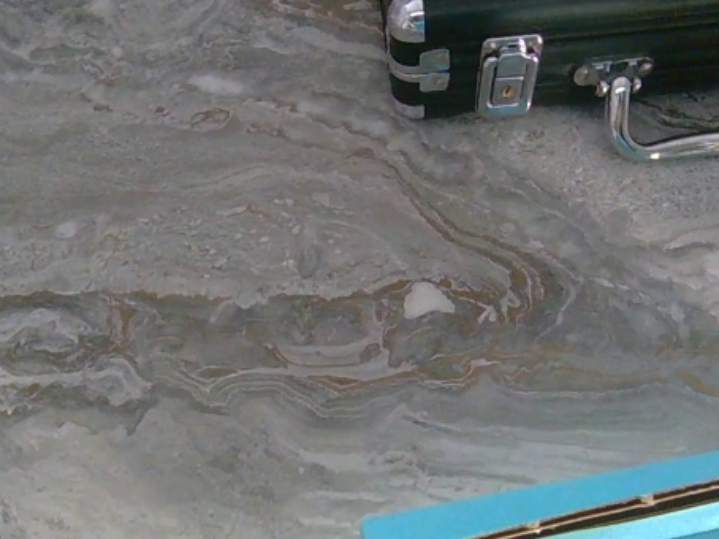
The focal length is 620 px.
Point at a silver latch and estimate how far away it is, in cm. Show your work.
Position in the image: (509, 65)
Opposite edges: (503, 114), (513, 37)
Size in pixels = √((513 − 503)² + (114 − 37)²) = 78 px
Physical size ≈ 3.5 cm
Depth = focal length × physical size / size in pixels = 620 × 3.5 / 78 = 27.8 cm
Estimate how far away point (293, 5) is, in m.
0.366
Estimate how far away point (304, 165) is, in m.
0.310
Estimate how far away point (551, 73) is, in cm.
28.4
